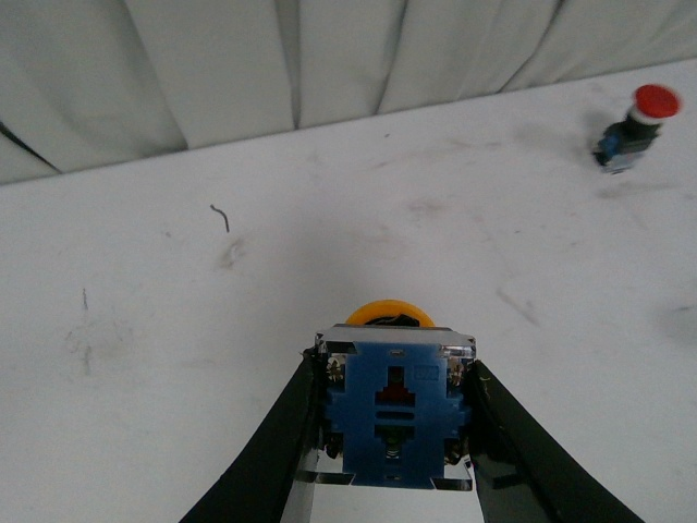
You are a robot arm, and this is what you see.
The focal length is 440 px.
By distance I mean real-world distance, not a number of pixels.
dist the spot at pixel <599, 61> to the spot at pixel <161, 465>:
22 in
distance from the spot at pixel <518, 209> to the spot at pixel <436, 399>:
14 in
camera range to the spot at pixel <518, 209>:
16 in
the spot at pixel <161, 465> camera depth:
11 in
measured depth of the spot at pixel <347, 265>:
14 in
